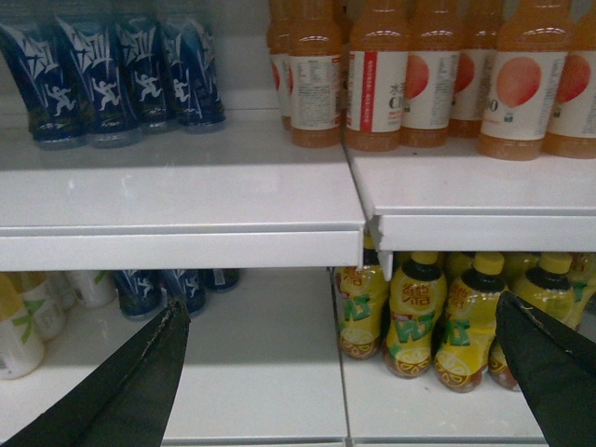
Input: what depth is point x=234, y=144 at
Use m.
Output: 0.483 m
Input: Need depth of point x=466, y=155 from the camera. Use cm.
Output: 40.6 cm
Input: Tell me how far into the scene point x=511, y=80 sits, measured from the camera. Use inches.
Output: 14.1 in
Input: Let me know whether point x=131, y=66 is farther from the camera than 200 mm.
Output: yes
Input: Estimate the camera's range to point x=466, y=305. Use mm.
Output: 427 mm
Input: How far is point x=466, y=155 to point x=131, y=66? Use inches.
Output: 17.0 in
